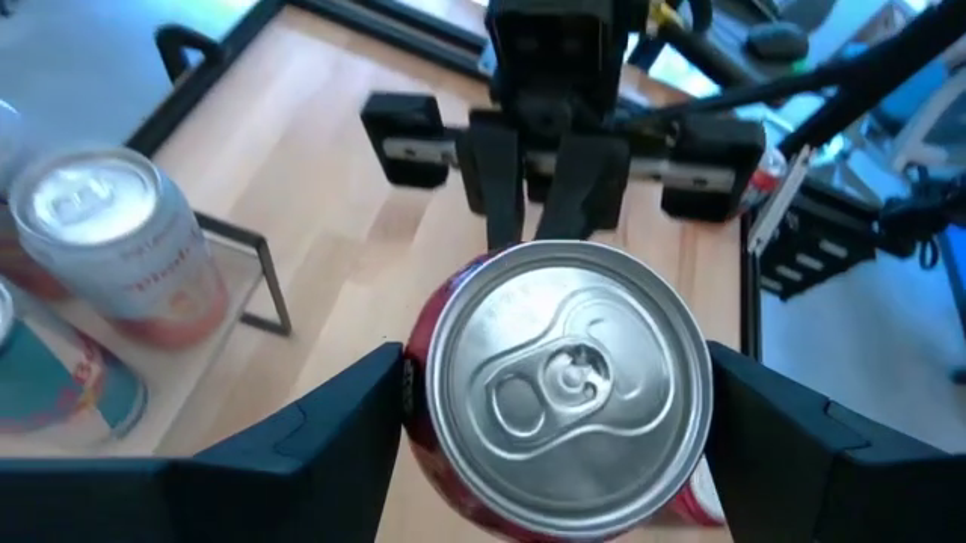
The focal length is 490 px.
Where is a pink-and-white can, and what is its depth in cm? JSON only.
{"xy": [109, 228], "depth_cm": 20.9}
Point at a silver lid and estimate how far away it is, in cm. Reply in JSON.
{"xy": [568, 385], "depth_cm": 8.6}
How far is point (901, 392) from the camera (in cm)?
175.1
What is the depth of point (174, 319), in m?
0.270
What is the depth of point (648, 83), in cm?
79.3
